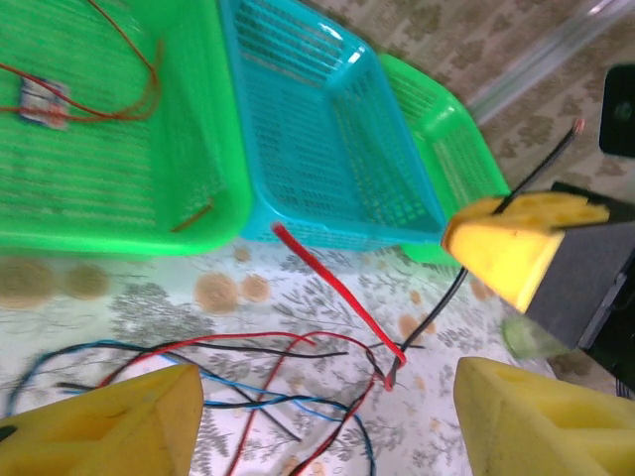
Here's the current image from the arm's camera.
1. Which half of the photo would a careless crop have to discard to lose the small tag at pixel (36, 96), right or left?
left
2. Nudging the small tag at pixel (36, 96) sideways with fingers on its right side in the camera's view: away from the gripper or toward the gripper?
away from the gripper
3. A crop window starts centred on the image; to move it farther from the green basket at pixel (104, 187), should it slide left or right?
right
